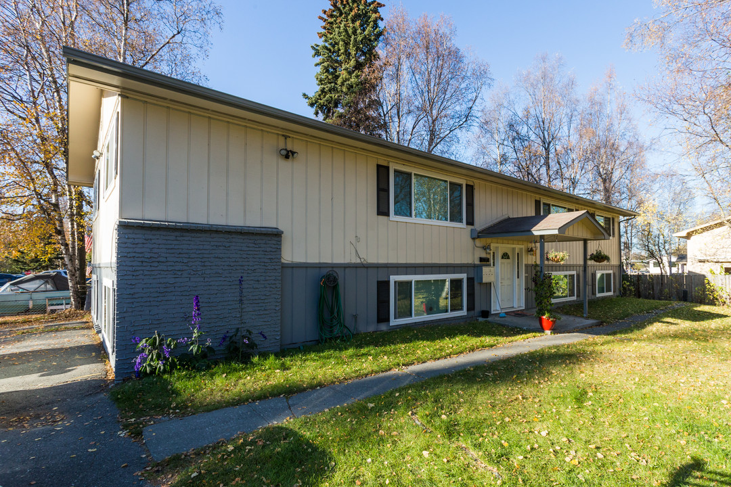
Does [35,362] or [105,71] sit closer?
[105,71]

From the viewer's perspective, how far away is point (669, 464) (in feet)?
9.27

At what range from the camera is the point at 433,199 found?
8.88 metres

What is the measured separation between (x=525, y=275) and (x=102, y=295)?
11257mm

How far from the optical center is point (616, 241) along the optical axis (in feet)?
53.1

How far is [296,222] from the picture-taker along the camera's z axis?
6.45 metres

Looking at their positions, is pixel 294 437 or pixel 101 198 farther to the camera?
pixel 101 198

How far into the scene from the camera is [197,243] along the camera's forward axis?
525 cm

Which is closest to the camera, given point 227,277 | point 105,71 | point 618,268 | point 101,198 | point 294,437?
point 294,437

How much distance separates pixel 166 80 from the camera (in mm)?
4684

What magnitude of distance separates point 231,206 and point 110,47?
13.2 metres

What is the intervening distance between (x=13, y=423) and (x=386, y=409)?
13.0 feet

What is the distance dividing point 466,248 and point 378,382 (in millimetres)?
5738

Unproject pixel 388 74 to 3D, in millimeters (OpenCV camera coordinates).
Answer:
(1102, -8238, 16891)

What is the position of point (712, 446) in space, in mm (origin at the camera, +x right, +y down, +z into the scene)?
(3075, 1797, 3082)

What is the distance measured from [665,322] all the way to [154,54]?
20223mm

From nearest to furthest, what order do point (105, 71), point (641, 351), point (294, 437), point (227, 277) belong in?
point (294, 437) → point (105, 71) → point (227, 277) → point (641, 351)

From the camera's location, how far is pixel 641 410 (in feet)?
12.6

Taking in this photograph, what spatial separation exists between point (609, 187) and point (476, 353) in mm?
21667

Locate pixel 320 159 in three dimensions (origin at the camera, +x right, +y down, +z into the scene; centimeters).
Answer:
(-89, -167, 688)

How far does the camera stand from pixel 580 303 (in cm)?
1316

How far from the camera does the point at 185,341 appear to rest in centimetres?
504

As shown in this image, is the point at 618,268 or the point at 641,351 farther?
the point at 618,268
